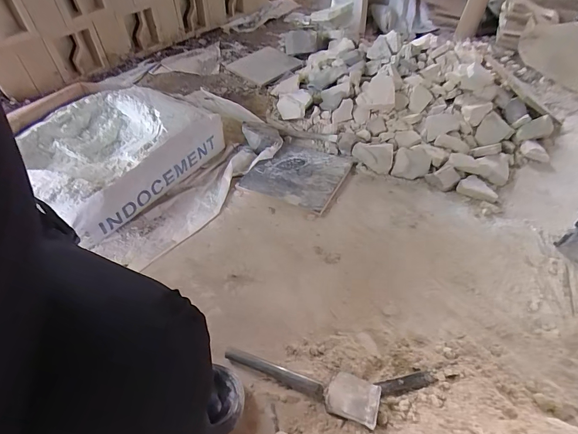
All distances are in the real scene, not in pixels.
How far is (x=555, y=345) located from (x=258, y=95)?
43.12 inches

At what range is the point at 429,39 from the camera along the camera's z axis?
124.6cm

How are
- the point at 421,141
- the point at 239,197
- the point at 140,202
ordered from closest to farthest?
1. the point at 140,202
2. the point at 239,197
3. the point at 421,141

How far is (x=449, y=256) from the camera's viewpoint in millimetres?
752

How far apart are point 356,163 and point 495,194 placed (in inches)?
14.73

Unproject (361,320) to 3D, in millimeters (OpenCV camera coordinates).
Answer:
(142, 202, 651)

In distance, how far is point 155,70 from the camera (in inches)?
51.75

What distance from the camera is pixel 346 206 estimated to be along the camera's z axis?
0.864 meters

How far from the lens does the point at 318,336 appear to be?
2.040ft

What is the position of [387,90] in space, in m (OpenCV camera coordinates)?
(0.319, -0.410, 1.077)

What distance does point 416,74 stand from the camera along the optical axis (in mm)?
1154

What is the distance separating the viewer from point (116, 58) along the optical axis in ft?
4.383

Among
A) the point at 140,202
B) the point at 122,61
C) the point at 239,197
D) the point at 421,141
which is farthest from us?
the point at 122,61

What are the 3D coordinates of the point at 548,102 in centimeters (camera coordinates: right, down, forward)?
(100.0, -44.1, 128.4)

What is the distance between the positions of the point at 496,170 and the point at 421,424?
73.4 centimetres

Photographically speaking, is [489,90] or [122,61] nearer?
[489,90]

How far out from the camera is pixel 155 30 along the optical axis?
137.9cm

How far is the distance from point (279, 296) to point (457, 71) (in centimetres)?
96.9

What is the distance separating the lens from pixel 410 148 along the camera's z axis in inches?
37.93

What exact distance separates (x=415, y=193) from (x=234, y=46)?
100.6 cm

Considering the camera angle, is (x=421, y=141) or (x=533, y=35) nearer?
(x=421, y=141)

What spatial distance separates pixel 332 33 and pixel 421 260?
3.695ft

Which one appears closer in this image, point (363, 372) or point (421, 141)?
point (363, 372)
